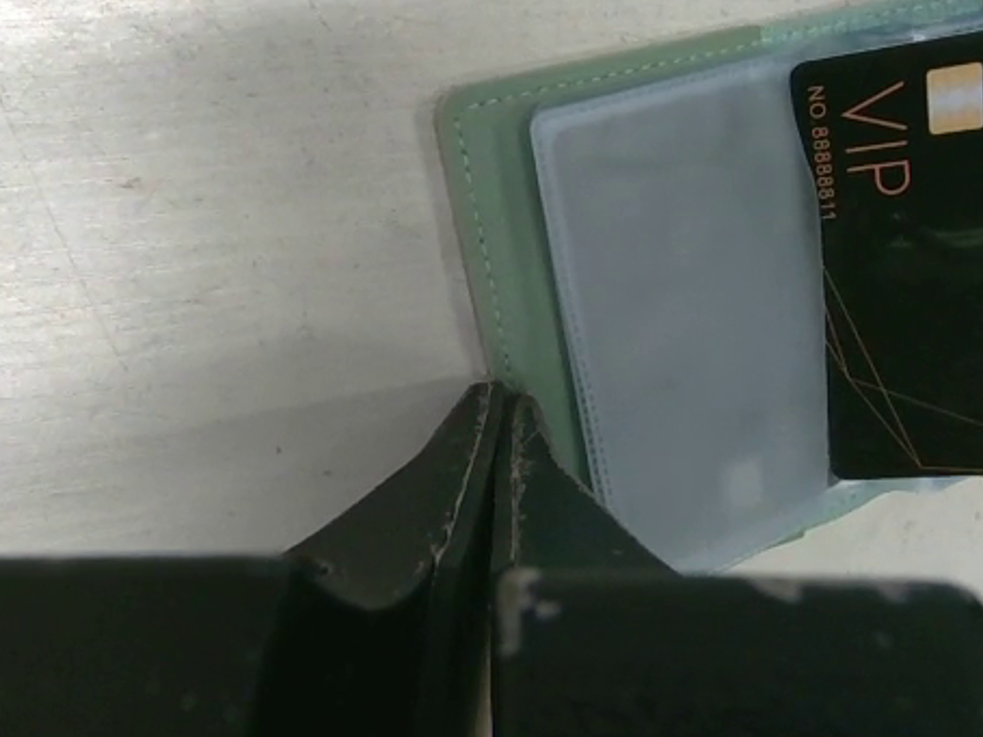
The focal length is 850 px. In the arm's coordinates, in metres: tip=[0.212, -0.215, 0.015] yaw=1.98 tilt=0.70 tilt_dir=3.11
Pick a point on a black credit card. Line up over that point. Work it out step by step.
Black credit card: pixel (951, 145)
Spot straight below the gripper: (496, 402)
Gap right in the image ≈ 0.072 m
Gap up in the image ≈ 0.046 m
Image right, in the arm's axes = (cos(yaw), sin(yaw)) = (cos(1.98), sin(1.98)) = (-0.398, 0.917)
Image up, in the arm's axes = (-sin(yaw), cos(yaw)) = (-0.917, -0.398)
Move = gap right · image right + gap up · image up = 0.072 · (-0.398, 0.917) + 0.046 · (-0.917, -0.398) = (-0.071, 0.048) m
Target = tip + move = (0.212, -0.215) + (-0.071, 0.048) = (0.141, -0.167) m
Length of the move = √((-0.071)² + 0.048²) = 0.086 m
Lined up to begin with (within 0.02 m)? 0.086 ≥ 0.02, so no
